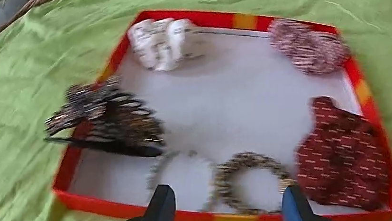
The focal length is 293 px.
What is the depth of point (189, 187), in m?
0.218
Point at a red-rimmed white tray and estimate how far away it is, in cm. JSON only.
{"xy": [233, 220], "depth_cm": 18.5}
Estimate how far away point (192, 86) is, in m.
0.297
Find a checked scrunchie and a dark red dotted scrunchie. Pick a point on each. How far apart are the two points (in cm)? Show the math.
Checked scrunchie: pixel (308, 44), depth ≈ 31.5 cm
Dark red dotted scrunchie: pixel (346, 153), depth ≈ 21.2 cm
Gap across the image ≈ 11.0 cm
Depth gap = 31.5 - 21.2 = 10.3 cm
Total distance = √(gap across the image² + depth gap²) = √(11.0² + 10.3²) = 15.1 cm
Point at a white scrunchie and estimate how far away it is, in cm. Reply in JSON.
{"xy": [159, 44], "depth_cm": 28.8}
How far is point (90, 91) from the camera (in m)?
0.201
